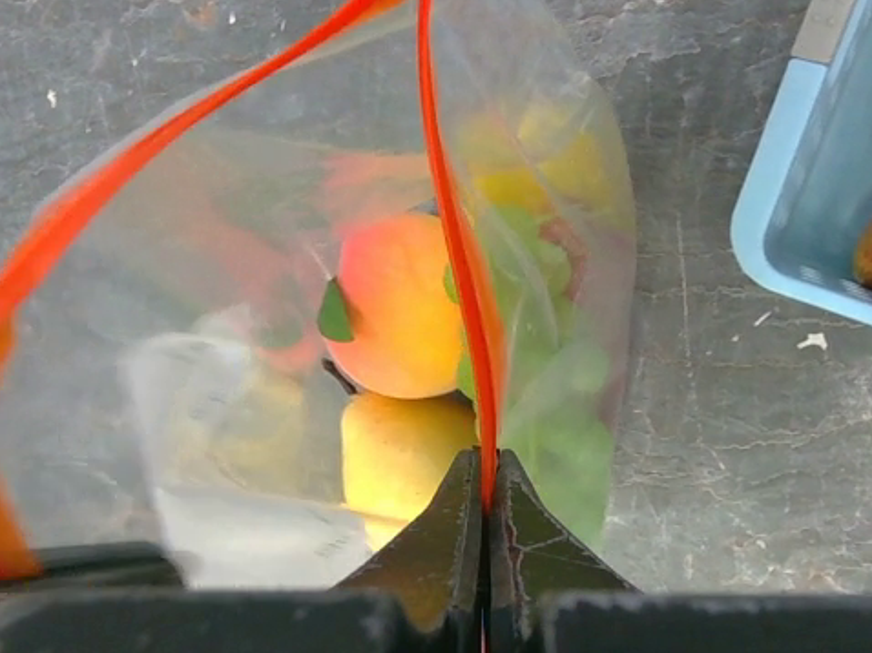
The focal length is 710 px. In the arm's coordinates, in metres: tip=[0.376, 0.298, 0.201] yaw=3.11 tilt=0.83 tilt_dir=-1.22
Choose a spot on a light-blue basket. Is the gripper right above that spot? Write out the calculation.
Light-blue basket: pixel (847, 121)
Spot straight below the gripper: (647, 365)
Error right in the image ≈ 0.076 m
Error up in the image ≈ 0.098 m
Image right, in the arm's axes = (cos(yaw), sin(yaw)) = (cos(3.11), sin(3.11)) = (-1.000, 0.032)
Image up, in the arm's axes = (-sin(yaw), cos(yaw)) = (-0.032, -1.000)
Move = error right × image right + error up × image up = 0.076 × (-1.000, 0.032) + 0.098 × (-0.032, -1.000) = (-0.079, -0.096) m
Goal = tip + move = (0.376, 0.298) + (-0.079, -0.096) = (0.297, 0.202) m
Length of the move = √((-0.079)² + (-0.096)²) = 0.124 m
Lined up (within 0.02 m)? 0.124 ≥ 0.02, so no
